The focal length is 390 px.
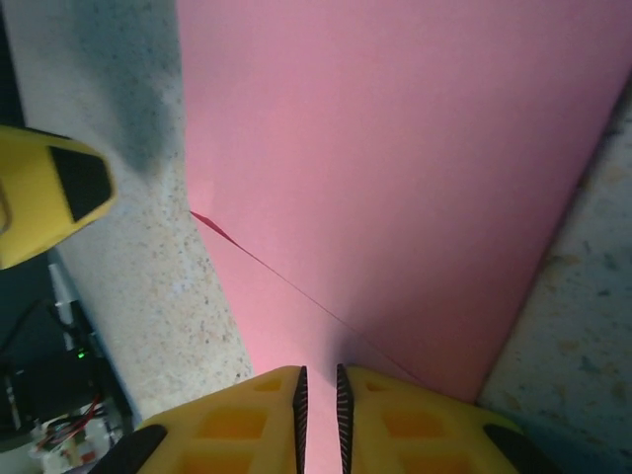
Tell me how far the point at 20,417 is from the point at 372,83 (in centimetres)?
45.4

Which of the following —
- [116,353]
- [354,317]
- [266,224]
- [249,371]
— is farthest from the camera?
[116,353]

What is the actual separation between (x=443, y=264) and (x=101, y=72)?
0.217 meters

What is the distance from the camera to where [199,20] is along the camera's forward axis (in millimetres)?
116

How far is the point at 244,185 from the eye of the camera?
115mm

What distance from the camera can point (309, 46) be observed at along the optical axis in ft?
0.272

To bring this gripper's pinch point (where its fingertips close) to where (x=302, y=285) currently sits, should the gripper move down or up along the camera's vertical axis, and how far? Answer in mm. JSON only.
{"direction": "up", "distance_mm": 23}

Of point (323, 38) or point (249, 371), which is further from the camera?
point (249, 371)

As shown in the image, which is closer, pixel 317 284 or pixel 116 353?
pixel 317 284

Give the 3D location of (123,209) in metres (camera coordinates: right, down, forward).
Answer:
(-0.114, -0.018, 0.227)

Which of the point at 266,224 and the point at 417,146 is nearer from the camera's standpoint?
the point at 417,146

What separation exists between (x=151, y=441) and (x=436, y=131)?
0.218 feet

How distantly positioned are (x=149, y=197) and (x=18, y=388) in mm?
318

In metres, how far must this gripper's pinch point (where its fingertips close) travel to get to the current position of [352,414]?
0.023

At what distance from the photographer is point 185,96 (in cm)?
13.5

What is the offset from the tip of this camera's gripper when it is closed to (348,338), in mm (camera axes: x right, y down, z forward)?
(6, -11, 0)

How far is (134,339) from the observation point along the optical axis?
0.280 meters

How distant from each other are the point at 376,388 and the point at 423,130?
0.050 m

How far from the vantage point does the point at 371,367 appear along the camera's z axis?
89 mm

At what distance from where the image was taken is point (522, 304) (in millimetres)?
60

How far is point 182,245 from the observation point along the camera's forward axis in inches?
6.60

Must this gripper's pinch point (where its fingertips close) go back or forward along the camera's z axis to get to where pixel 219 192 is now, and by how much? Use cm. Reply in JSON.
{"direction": "forward", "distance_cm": 3.6}

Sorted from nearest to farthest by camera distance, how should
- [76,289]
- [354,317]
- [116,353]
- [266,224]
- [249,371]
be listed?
[354,317] → [266,224] → [249,371] → [116,353] → [76,289]

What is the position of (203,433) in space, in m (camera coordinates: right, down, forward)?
(-0.019, 0.033, 0.065)

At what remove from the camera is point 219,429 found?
2.74 inches

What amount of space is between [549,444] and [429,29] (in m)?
0.070

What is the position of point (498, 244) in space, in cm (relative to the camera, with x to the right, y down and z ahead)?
(2.8, 0.1, 6.0)
